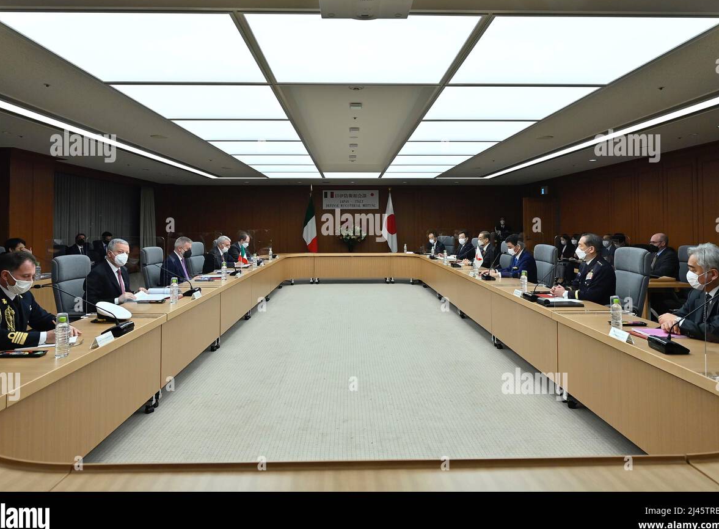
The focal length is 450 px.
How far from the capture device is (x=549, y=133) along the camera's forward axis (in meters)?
6.30

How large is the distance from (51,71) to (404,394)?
397cm

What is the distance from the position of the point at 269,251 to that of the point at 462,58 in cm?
702

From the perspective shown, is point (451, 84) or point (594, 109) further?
point (594, 109)

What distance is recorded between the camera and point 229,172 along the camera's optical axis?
34.3 ft

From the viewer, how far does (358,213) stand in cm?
1396

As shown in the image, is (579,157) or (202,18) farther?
(579,157)

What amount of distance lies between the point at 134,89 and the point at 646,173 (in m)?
9.12

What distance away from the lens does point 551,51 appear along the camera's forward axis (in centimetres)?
324

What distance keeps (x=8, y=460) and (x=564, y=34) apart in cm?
357

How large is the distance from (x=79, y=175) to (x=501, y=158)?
30.1 ft

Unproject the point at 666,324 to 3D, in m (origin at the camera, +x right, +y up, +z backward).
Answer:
(1.77, -0.34, -2.60)

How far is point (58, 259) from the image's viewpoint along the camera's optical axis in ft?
12.0

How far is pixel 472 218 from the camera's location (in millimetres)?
14091

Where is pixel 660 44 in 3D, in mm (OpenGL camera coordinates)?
(2156, 1581, -3183)

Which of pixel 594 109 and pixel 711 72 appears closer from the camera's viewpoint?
pixel 711 72

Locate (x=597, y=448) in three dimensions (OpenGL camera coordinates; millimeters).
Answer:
(1399, -1081, -2666)

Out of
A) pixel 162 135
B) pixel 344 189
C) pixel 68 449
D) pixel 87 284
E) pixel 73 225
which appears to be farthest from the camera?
pixel 344 189

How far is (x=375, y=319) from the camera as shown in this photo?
21.1ft

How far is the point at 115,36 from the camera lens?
9.62ft

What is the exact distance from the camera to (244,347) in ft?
16.6

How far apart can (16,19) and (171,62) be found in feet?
3.12

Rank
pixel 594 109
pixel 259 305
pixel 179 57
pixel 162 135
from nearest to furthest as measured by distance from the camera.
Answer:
pixel 179 57 → pixel 594 109 → pixel 162 135 → pixel 259 305
